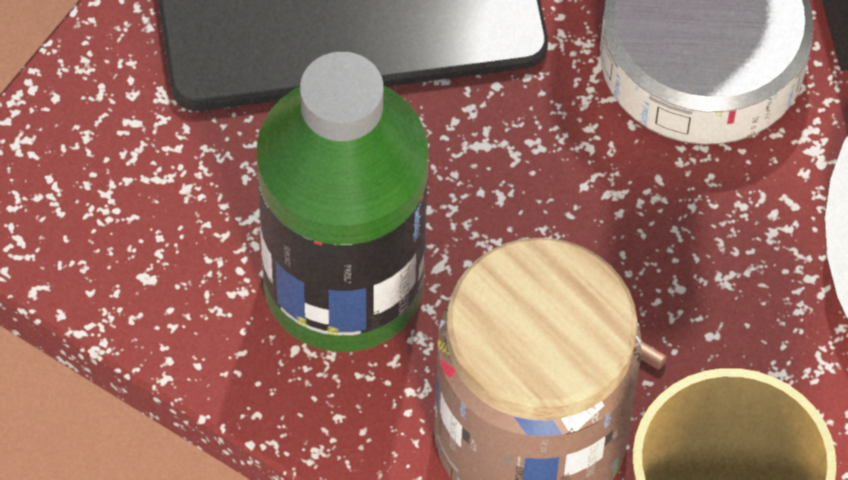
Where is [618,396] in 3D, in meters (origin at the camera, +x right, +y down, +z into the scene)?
(0.071, 0.057, 1.280)

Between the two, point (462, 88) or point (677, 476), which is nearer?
point (677, 476)

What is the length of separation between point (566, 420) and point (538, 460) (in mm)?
27

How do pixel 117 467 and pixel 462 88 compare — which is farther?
pixel 117 467

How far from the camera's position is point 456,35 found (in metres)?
1.439

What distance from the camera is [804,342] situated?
4.541 ft

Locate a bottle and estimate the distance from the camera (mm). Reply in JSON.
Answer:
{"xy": [342, 207], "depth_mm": 1283}

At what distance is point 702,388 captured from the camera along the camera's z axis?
1265mm

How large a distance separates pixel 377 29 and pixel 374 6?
11 mm

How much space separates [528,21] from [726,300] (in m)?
0.147

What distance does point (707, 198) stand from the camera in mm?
1414

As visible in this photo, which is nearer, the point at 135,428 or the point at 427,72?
the point at 427,72

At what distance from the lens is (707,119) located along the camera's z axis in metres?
1.404

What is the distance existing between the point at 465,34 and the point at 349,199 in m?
0.179

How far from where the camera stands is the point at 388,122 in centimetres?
128.1

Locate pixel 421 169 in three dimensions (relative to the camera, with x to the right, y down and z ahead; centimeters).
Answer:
(-0.1, -2.6, 129.6)

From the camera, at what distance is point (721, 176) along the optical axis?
141.9 cm

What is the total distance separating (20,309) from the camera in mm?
1387
